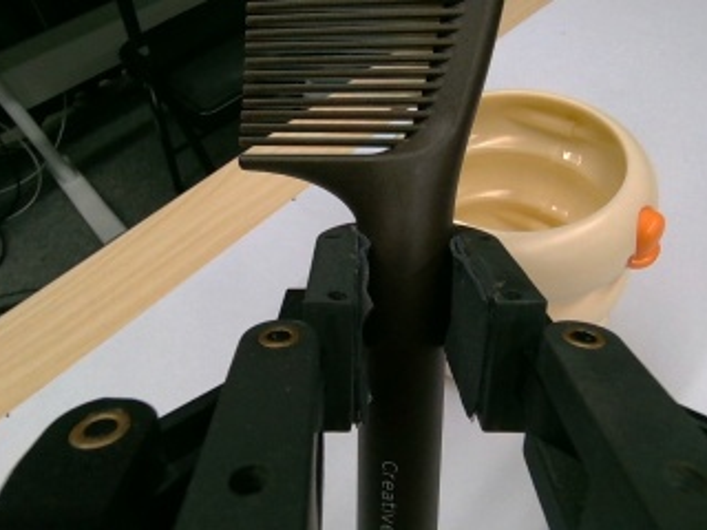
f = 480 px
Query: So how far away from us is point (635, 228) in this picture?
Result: 0.15 m
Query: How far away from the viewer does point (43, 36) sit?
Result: 1.28 m
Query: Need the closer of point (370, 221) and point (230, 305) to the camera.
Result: point (370, 221)
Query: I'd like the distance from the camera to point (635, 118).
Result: 0.32 m
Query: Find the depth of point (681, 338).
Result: 0.22 m
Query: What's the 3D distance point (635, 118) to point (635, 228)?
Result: 0.22 m
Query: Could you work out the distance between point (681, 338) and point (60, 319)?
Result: 0.36 m
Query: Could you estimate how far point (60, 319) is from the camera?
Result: 0.32 m
